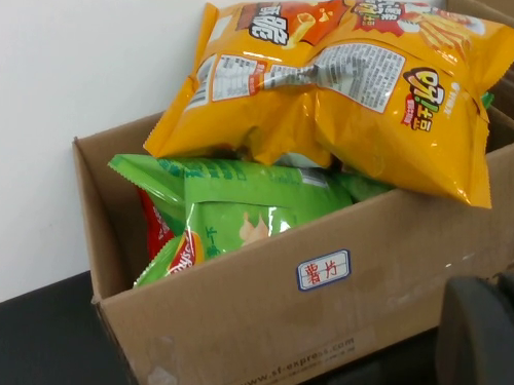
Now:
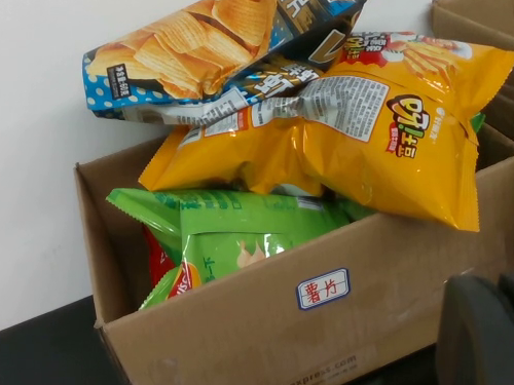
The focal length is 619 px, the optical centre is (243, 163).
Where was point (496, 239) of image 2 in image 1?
[502, 222]
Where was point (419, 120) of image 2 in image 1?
[435, 94]
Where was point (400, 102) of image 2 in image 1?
[416, 74]
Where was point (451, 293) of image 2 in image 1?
on the gripper
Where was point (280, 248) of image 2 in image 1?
[283, 223]
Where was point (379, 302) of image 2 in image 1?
[381, 281]
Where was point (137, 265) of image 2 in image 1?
[137, 234]
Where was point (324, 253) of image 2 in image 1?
[328, 229]
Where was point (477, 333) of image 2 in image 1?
on the gripper
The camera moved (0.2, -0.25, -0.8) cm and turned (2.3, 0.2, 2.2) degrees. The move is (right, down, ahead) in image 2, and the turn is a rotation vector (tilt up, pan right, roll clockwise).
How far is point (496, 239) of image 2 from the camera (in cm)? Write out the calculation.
Match in image 1: (502, 222)
Lens distortion: small
Corrected for the turn = (502, 222) rotated by (-2.3, -0.2, -2.2) degrees = (503, 237)
Disparity in x = 503 - 496 = 7 px, too small to triangulate
Depth ~ 44.3 cm
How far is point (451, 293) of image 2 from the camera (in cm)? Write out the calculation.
Match in image 1: it moves with the camera, so can't triangulate
Depth ~ 10.7 cm
